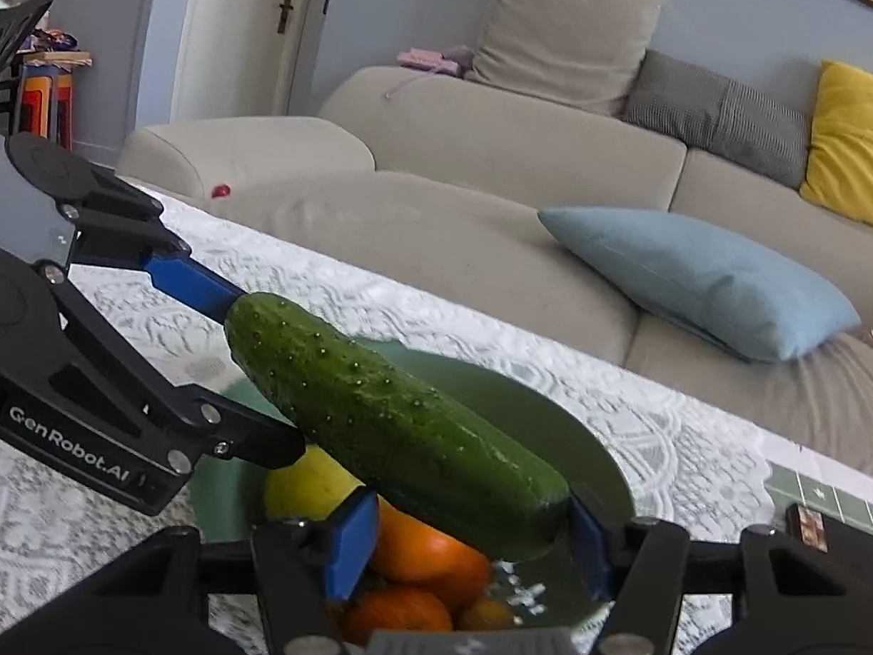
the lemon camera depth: 22.6 centimetres
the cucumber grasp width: 3.2 centimetres
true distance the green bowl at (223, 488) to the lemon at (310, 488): 4.0 centimetres
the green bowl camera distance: 21.3 centimetres
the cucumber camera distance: 13.4 centimetres
